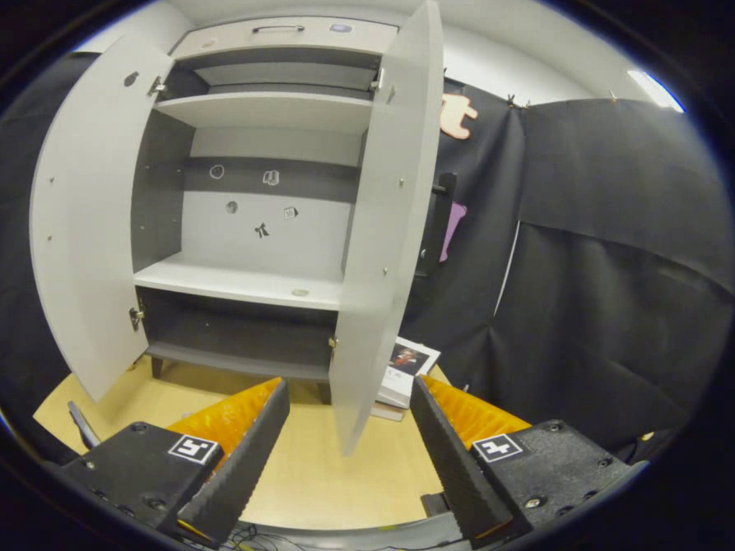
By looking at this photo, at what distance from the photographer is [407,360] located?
732 millimetres

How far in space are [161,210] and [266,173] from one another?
282 millimetres

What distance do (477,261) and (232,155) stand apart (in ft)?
3.490

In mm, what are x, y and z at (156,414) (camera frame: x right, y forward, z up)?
(-571, 451, -439)

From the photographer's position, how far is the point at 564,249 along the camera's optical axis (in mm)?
821

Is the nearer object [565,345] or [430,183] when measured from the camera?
[430,183]

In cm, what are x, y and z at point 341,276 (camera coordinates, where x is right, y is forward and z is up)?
(-6.6, 65.8, -0.4)

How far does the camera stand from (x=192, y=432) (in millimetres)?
71

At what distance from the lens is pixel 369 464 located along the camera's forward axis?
1.587 feet

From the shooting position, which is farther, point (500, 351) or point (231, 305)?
point (500, 351)

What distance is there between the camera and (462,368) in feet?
4.329

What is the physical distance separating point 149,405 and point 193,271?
490 millimetres

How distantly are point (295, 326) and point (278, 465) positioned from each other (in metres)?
0.464

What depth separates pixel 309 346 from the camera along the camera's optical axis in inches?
27.54

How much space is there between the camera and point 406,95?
235 millimetres

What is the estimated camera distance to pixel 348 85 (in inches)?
21.17

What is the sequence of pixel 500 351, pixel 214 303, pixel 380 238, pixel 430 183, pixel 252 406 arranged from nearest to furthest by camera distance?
pixel 252 406 → pixel 430 183 → pixel 380 238 → pixel 214 303 → pixel 500 351

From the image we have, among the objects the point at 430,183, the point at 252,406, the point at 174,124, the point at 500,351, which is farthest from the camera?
the point at 500,351

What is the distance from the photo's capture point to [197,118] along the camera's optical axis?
0.416 metres

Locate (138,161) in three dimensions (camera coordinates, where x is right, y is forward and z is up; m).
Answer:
(-0.446, 0.325, 0.266)

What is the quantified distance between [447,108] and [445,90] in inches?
4.68

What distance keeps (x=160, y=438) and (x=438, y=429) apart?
0.370 feet

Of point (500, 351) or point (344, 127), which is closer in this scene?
point (344, 127)
